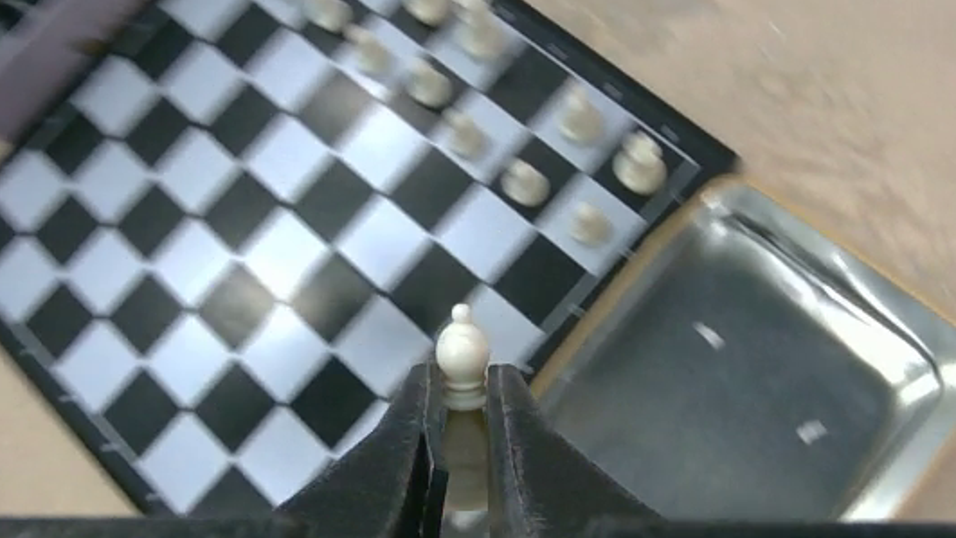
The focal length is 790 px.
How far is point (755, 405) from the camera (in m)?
0.314
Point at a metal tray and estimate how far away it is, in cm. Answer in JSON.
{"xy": [758, 382], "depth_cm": 31.5}
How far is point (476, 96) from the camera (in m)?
0.349
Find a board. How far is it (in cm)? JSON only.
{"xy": [218, 251], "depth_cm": 35.5}
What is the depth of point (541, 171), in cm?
33.6
